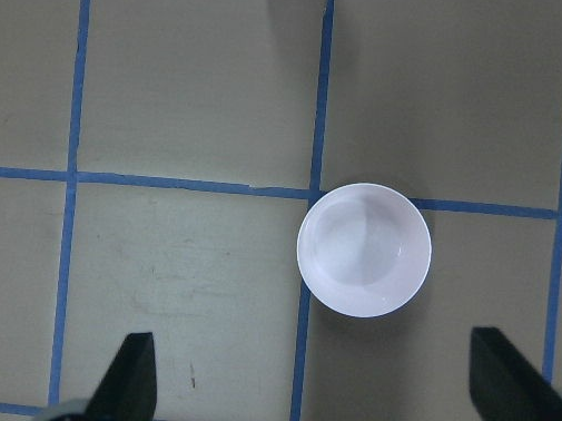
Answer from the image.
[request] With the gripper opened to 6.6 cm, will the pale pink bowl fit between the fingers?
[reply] no
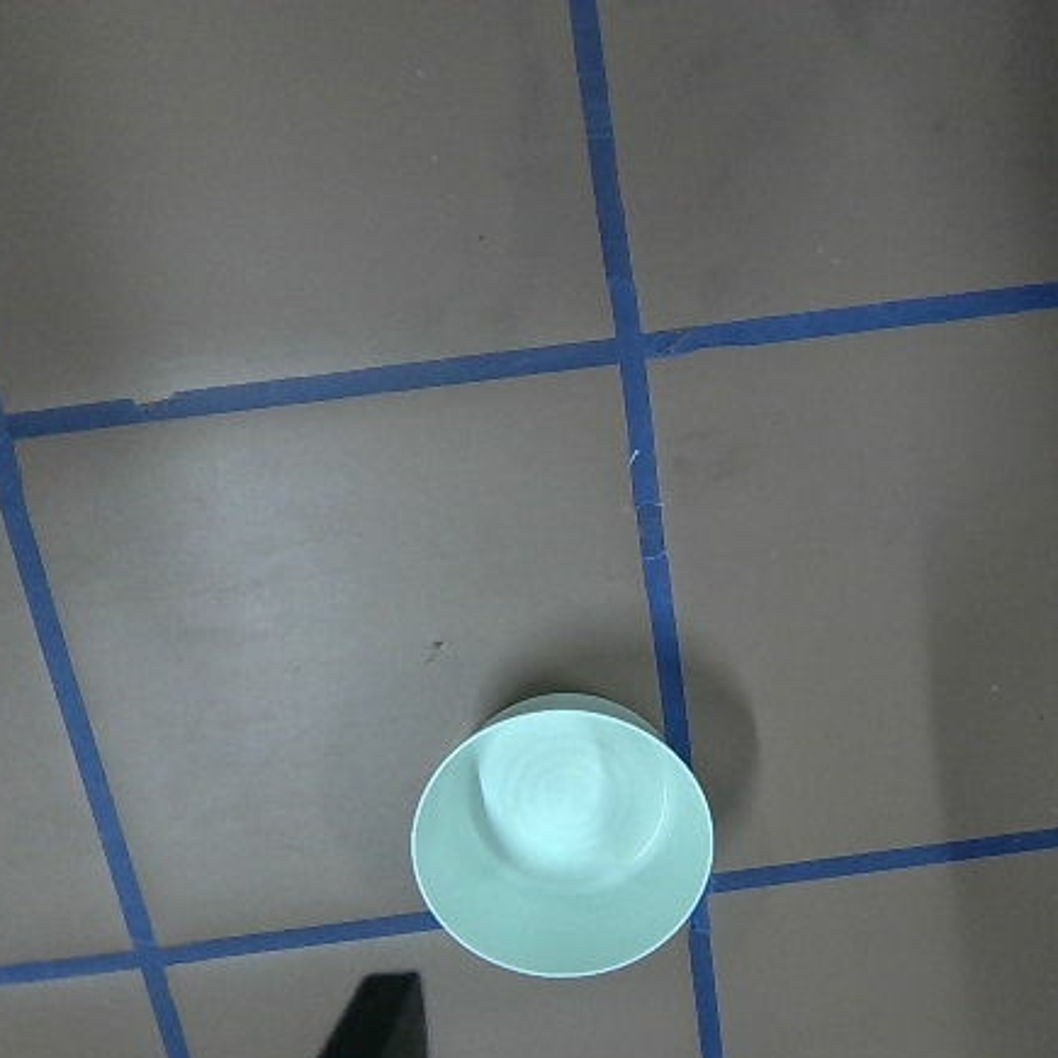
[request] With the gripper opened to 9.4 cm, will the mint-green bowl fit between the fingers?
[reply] no
